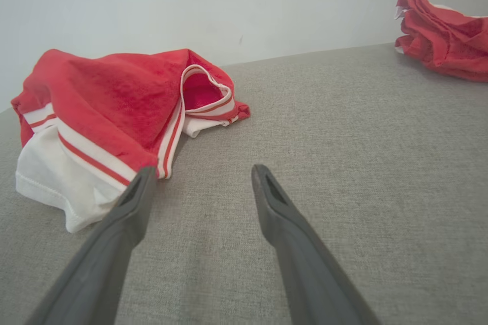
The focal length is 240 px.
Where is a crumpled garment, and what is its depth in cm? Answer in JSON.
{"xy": [108, 93], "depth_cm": 17.4}
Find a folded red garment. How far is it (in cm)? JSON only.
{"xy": [463, 34], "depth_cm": 20.3}
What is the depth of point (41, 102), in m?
0.185
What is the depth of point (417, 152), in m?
0.167
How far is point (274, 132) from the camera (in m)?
0.217
